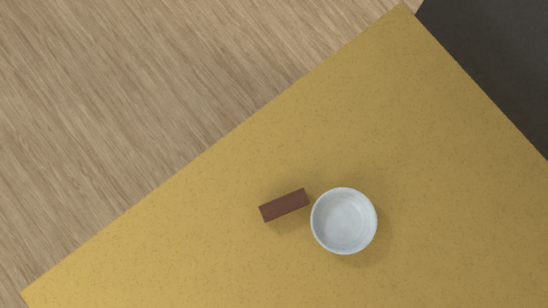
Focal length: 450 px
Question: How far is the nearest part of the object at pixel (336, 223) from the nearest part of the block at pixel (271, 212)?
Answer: 0.6 cm.

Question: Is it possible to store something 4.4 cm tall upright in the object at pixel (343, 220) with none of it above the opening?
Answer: No.

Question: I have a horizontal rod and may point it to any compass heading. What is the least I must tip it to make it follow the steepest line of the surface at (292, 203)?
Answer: 0 degrees.

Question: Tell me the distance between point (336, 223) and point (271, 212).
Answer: 10.7 cm.

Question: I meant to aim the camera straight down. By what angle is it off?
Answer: 10 degrees.

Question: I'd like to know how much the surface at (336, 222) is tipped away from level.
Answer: 0 degrees.

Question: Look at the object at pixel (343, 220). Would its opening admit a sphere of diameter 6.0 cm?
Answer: Yes.

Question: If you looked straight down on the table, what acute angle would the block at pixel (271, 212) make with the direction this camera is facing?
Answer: 67 degrees.

